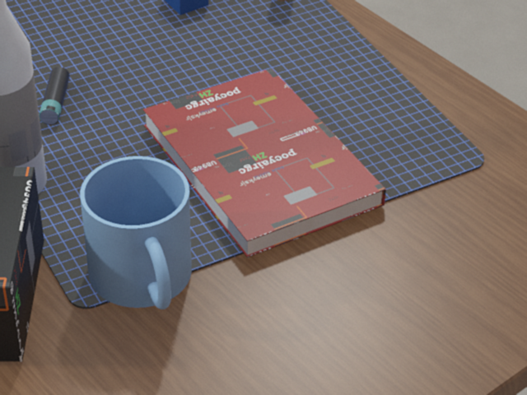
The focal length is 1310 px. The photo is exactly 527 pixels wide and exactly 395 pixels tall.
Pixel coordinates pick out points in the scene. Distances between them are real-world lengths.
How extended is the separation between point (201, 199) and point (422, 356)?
0.245 m

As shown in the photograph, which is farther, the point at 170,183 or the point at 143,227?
the point at 170,183

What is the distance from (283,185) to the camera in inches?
43.59

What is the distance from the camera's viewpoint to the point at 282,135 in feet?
3.796

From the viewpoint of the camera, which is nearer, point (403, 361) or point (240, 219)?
point (403, 361)

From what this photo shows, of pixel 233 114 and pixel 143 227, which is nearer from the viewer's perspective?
pixel 143 227

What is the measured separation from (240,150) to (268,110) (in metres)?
0.061

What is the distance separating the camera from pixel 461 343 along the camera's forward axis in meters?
1.006

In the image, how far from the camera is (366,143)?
46.47 inches

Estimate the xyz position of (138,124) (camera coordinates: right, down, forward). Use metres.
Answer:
(-0.114, -0.066, 1.196)

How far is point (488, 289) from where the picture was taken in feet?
3.445

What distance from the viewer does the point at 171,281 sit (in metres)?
1.022

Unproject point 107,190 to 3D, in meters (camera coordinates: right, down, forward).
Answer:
(-0.123, -0.006, 1.038)

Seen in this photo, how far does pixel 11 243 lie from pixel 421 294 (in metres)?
0.324

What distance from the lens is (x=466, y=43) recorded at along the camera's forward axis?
2.841m

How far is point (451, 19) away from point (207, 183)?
1.899 meters

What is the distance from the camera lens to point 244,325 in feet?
3.337
